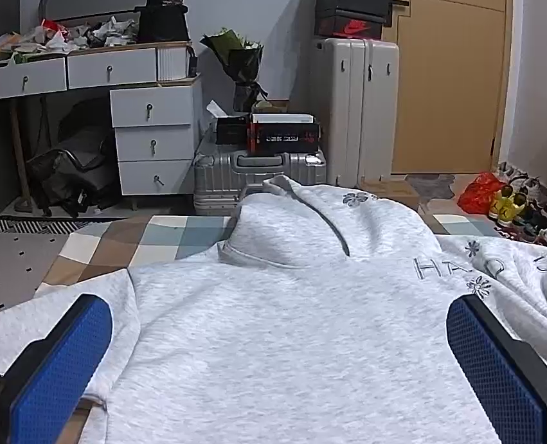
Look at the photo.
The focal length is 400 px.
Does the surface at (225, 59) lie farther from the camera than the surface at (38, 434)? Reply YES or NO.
YES.
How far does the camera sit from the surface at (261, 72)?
70.3 inches.
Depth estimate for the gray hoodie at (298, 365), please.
14.4 inches.
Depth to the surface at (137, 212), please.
62.2 inches.
